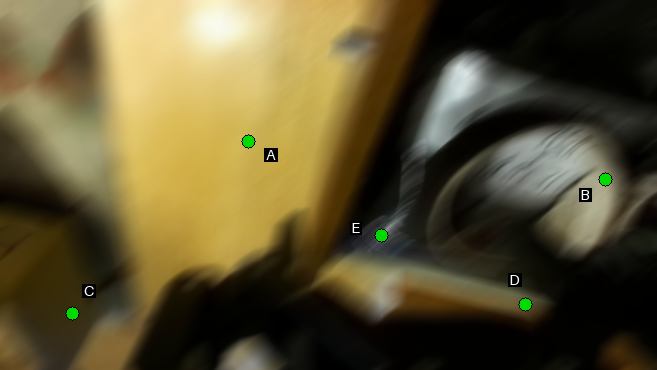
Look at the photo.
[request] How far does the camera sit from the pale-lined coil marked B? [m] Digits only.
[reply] 0.204
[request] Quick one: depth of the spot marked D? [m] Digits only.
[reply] 0.299
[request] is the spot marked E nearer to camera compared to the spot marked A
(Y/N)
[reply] Y
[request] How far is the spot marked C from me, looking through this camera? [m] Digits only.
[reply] 1.821
